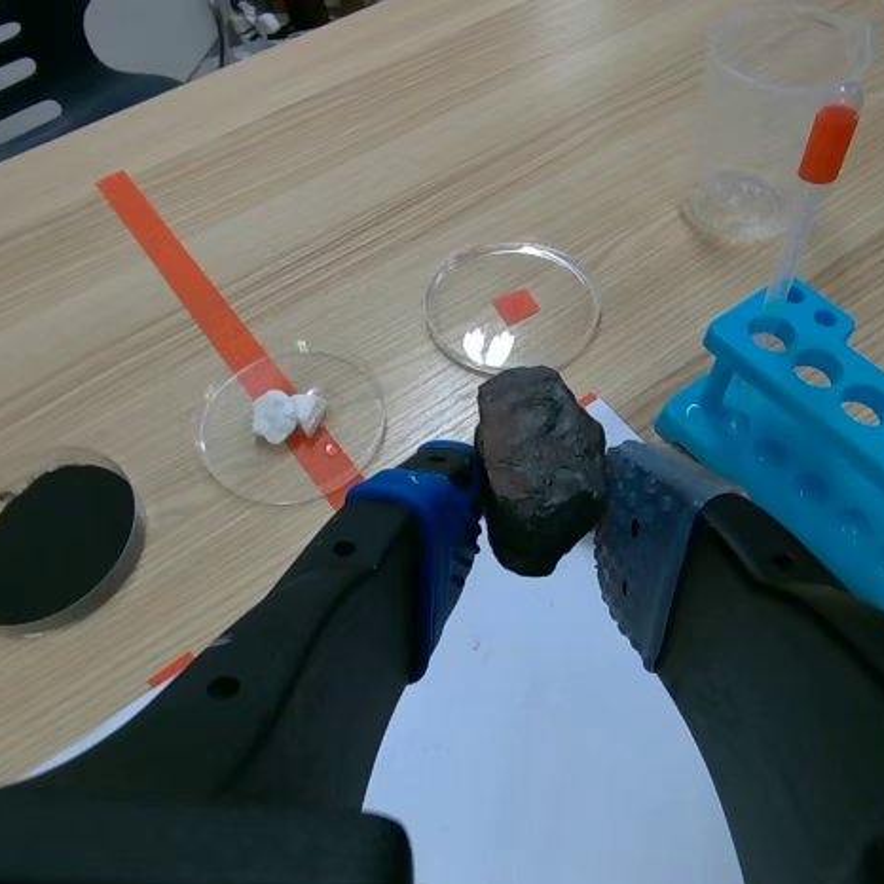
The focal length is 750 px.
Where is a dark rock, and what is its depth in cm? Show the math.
Position in the image: (539, 465)
Endpoints: (529, 368), (558, 561)
Span in the image = √((558 - 529)² + (561 - 368)²) = 195 px
Physical span ≈ 4.0 cm
Depth = focal length × physical span / span in the image = 750 × 4.0 / 195 = 15.4 cm
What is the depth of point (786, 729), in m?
0.09
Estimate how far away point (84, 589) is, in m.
0.32
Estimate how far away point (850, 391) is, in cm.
27.2
